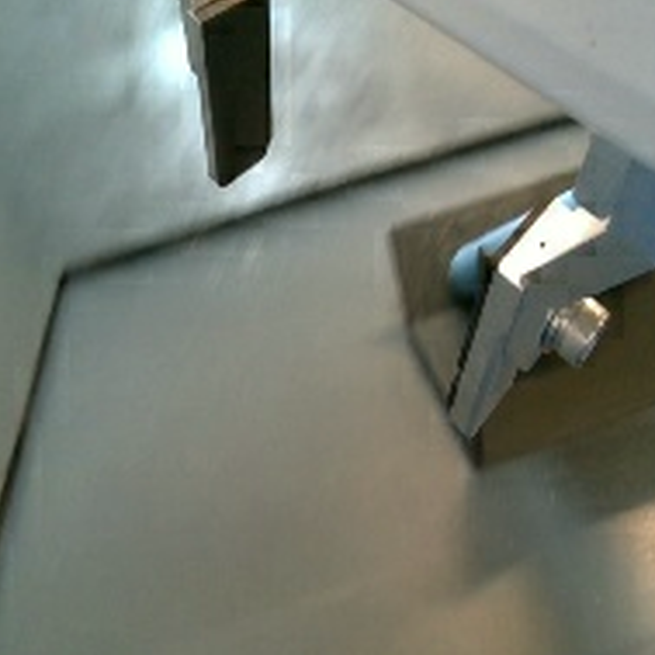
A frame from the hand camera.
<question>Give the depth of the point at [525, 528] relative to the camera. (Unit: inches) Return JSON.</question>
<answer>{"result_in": 8.0}</answer>
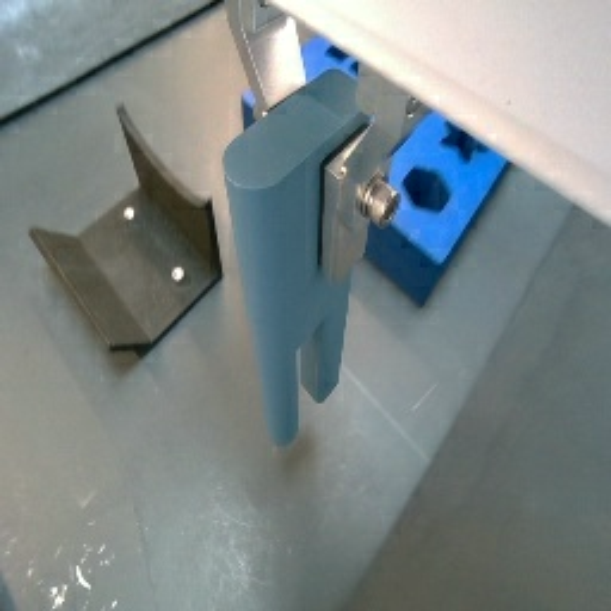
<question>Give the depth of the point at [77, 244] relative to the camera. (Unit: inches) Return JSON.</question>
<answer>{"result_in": 13.1}</answer>
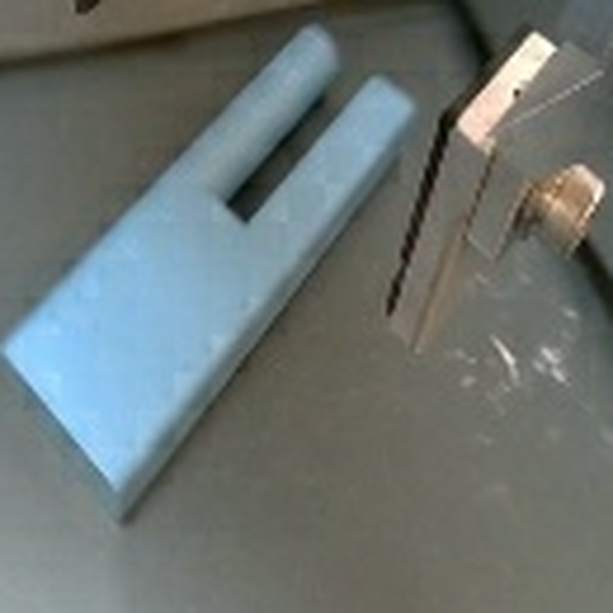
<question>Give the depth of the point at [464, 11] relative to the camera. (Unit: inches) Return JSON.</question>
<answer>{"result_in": 12.7}</answer>
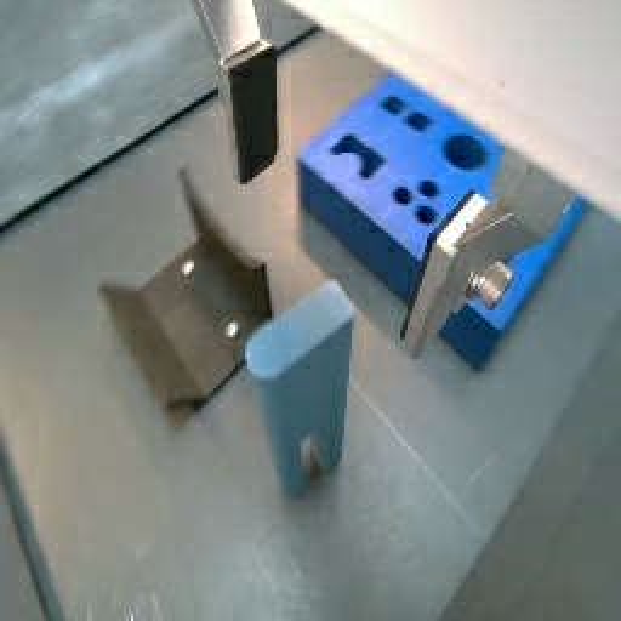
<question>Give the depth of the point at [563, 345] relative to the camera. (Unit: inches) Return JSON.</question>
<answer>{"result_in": 13.1}</answer>
